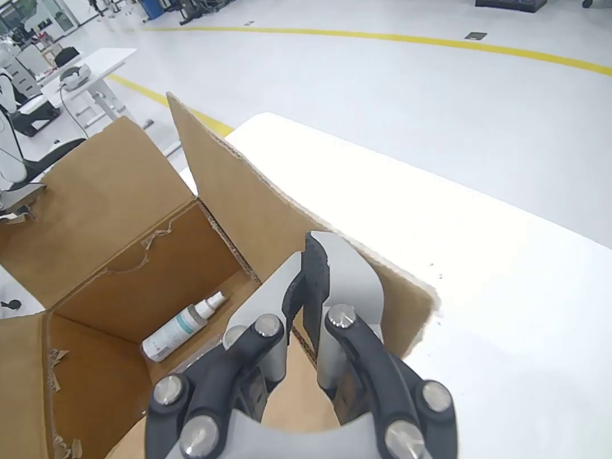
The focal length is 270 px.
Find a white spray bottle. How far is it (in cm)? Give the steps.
Position in the image: (182, 328)
Opposite edges: (145, 356), (223, 294)
Span in the image = sqrt((223 - 145)^2 + (356 - 294)^2) = 100 px
Physical span: about 13.7 cm
Depth = focal length * physical span / span in the image = 270 * 13.7 / 100 = 37.0 cm
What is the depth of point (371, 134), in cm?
152.5
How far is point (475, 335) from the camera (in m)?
0.308
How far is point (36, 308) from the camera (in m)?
1.515
